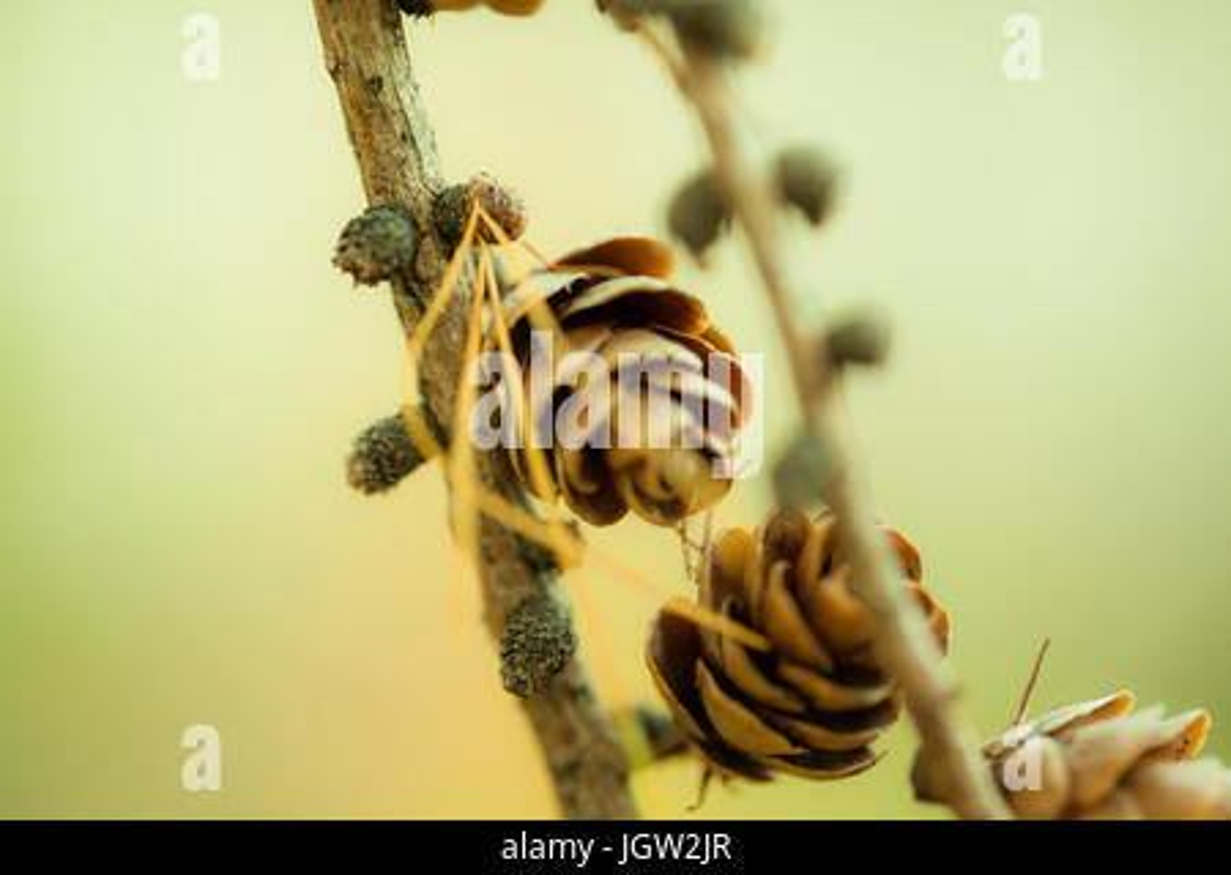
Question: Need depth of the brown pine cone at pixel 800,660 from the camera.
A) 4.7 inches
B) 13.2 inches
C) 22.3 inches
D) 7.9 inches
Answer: A)

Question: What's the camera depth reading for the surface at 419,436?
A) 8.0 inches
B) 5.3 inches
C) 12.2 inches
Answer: B)

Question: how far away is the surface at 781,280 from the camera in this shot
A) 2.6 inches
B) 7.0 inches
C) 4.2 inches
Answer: C)

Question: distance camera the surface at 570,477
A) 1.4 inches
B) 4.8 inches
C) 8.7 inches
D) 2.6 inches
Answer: B)

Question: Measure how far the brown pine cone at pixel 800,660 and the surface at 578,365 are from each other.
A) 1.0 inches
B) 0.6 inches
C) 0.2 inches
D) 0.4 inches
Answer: A)

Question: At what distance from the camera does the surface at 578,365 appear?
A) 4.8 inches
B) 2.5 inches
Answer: A)

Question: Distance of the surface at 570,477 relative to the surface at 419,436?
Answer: 0.7 inches

